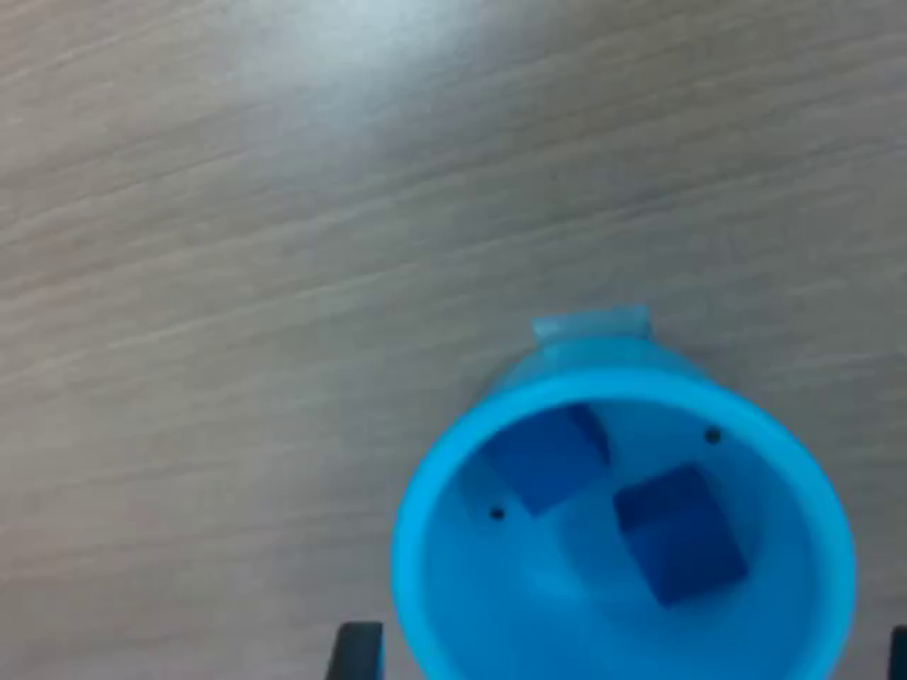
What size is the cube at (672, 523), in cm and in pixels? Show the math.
True size ~ 3.4 cm
Edge pixels: (653, 478), (703, 592)
Size in pixels = sqrt((703 - 653)**2 + (592 - 478)**2) = 124 px
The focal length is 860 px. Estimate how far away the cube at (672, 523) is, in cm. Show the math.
Depth = focal length * true size / size in pixels = 860 * 3.4 / 124 = 23.6 cm
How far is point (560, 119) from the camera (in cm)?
23.9
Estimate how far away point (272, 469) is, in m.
0.277
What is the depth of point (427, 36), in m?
0.238
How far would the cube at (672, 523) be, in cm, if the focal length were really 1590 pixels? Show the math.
Depth = focal length * true size / size in pixels = 1590 * 3.4 / 124 = 43.6 cm
